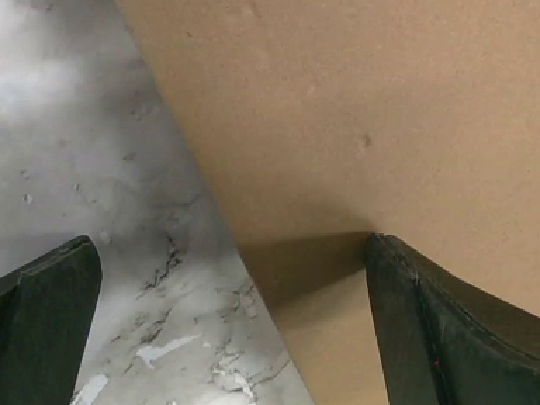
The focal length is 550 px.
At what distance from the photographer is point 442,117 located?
0.141 meters

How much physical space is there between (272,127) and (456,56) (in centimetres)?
5.0

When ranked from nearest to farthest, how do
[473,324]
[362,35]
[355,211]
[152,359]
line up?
[473,324] < [362,35] < [355,211] < [152,359]

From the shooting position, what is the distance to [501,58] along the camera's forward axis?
140mm

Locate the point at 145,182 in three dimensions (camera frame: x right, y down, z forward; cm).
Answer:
(-3.5, -0.6, 15.3)

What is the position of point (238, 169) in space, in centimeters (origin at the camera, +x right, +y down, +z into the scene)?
(-0.7, -0.8, 12.8)

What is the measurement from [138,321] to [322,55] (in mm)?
97

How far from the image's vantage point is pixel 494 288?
174mm

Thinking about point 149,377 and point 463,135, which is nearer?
point 463,135

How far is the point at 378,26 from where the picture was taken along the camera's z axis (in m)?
0.124

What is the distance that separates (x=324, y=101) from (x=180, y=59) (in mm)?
35

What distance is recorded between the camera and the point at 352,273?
6.04 inches

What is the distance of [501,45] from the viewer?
0.138 meters

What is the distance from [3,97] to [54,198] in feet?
0.094

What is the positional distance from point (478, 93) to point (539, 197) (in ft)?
0.143

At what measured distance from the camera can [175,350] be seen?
7.01 inches

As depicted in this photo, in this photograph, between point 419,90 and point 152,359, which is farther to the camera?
point 152,359

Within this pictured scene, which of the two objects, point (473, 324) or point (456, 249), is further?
point (456, 249)

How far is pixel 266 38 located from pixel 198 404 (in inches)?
5.12

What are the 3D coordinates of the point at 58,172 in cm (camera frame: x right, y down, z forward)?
(-5.5, -0.8, 14.1)

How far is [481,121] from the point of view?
0.146 m

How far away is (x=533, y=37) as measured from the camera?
14.0 cm

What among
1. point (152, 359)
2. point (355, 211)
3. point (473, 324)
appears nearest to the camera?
point (473, 324)
